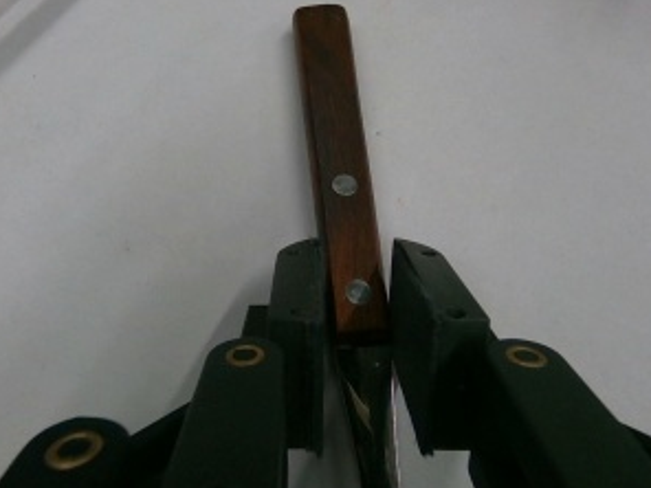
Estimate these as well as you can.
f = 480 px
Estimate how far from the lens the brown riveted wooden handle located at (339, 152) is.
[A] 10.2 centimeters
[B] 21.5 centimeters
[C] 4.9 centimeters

[A] 10.2 centimeters

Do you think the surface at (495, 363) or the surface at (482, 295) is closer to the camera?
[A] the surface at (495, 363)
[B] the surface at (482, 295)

[A] the surface at (495, 363)

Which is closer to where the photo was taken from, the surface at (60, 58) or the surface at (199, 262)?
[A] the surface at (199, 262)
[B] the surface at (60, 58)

[A] the surface at (199, 262)

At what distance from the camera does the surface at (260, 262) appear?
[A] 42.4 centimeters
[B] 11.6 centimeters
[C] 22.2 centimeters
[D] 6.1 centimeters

[B] 11.6 centimeters

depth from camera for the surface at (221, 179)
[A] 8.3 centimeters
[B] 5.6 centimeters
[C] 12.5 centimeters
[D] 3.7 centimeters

[C] 12.5 centimeters

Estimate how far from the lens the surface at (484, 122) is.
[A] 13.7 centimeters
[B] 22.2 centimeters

[A] 13.7 centimeters

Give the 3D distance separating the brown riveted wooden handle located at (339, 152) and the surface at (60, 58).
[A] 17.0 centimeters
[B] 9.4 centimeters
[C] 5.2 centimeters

[B] 9.4 centimeters

